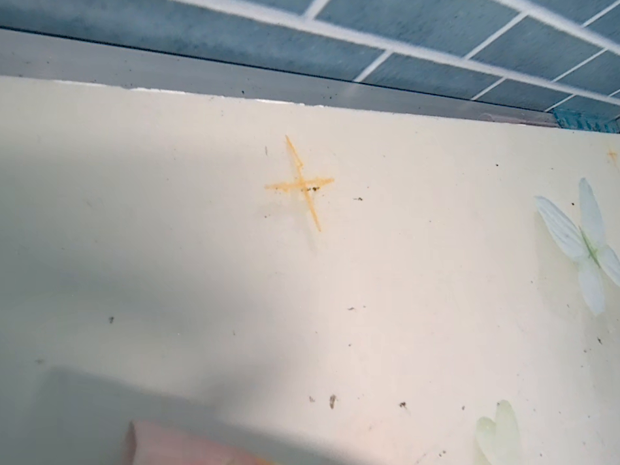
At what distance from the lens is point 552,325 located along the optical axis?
0.862 feet

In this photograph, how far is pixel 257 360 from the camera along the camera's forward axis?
0.133 meters

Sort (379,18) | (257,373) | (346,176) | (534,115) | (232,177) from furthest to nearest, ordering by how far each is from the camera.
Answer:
(534,115) > (379,18) > (346,176) > (232,177) > (257,373)

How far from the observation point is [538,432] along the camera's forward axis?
22.0 cm

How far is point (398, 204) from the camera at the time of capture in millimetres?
207

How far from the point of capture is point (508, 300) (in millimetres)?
241

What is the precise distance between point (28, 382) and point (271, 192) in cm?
9.5

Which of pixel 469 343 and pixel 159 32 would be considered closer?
pixel 159 32

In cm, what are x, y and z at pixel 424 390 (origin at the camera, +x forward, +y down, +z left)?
(17.7, 6.1, -4.5)

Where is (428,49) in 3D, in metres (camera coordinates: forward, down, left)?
(0.252, -0.090, -0.062)

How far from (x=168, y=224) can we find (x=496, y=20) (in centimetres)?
21.3

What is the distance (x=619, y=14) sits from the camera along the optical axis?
11.65 inches

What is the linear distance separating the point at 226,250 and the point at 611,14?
0.935 feet

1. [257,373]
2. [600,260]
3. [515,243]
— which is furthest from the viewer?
[600,260]

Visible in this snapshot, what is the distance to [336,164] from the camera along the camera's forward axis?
18.9 centimetres

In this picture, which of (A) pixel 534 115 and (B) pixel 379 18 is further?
(A) pixel 534 115

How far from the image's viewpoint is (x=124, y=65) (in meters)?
0.149

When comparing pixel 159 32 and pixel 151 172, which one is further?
pixel 159 32

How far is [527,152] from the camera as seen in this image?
1.041 feet

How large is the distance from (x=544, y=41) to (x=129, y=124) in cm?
26.6

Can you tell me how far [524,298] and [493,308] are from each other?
0.118ft

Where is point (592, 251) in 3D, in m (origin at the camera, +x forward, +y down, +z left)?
(0.336, 0.015, -0.201)

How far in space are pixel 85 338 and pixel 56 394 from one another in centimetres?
1.4
